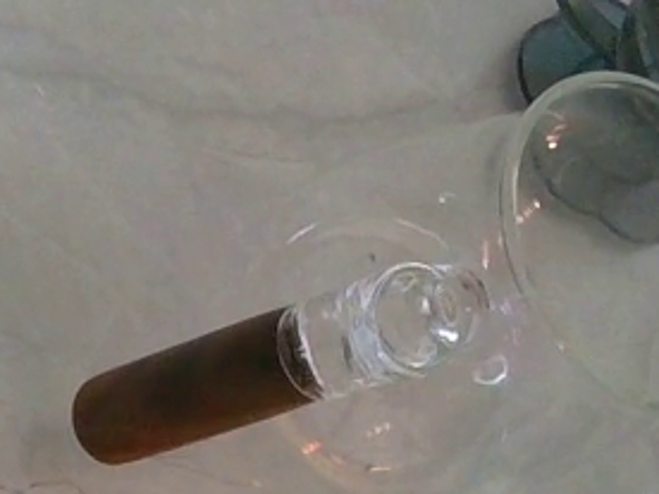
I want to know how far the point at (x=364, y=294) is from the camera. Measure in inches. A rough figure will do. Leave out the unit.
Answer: 7
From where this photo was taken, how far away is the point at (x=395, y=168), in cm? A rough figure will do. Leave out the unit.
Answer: 32
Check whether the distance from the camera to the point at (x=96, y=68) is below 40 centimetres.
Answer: Yes.
